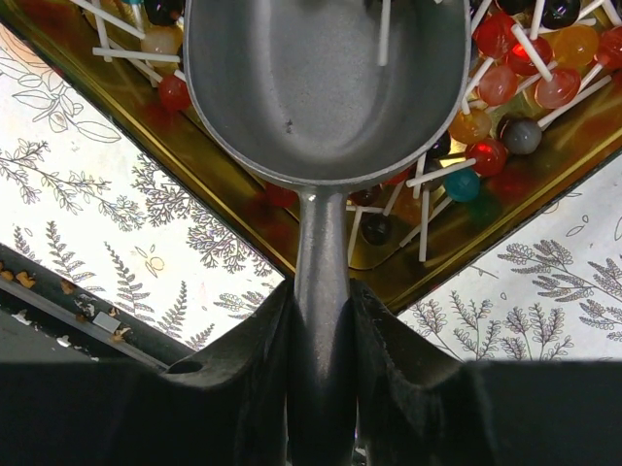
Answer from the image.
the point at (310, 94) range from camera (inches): 5.8
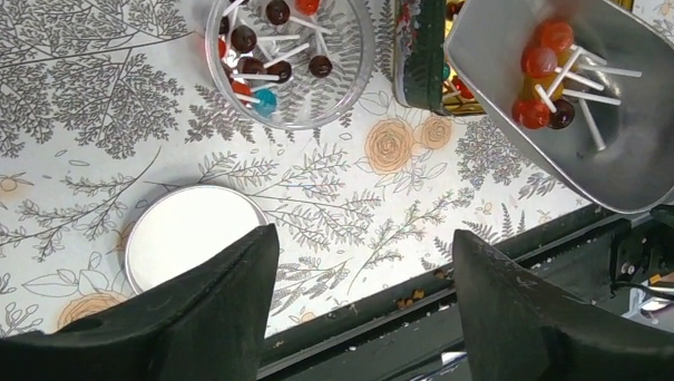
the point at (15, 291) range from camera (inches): 10.6
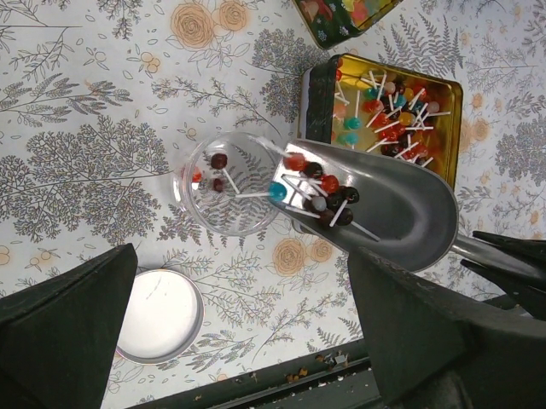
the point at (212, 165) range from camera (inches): 13.1
